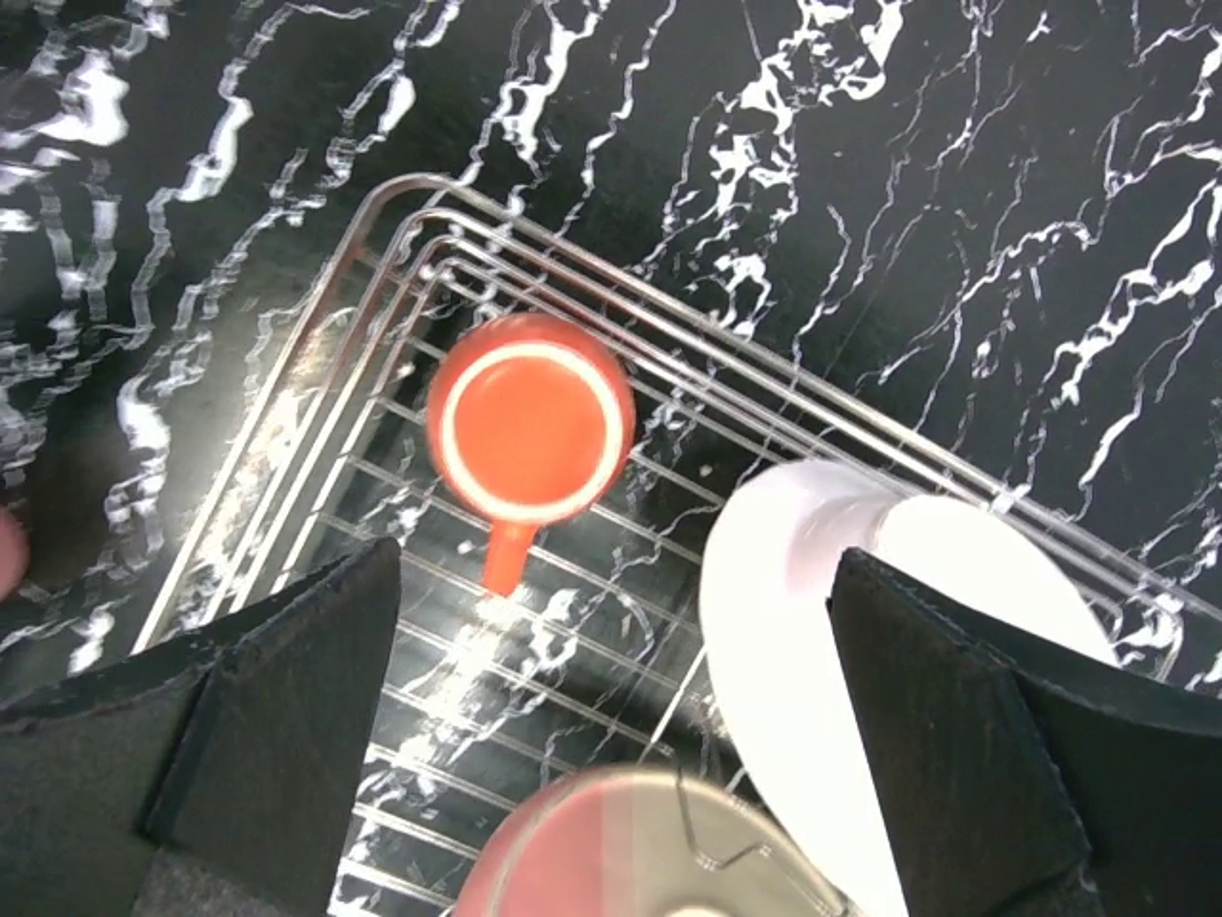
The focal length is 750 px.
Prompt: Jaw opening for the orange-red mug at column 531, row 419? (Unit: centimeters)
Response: About 6.5 cm across.

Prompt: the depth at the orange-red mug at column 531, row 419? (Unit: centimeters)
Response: Looks like 23.9 cm.

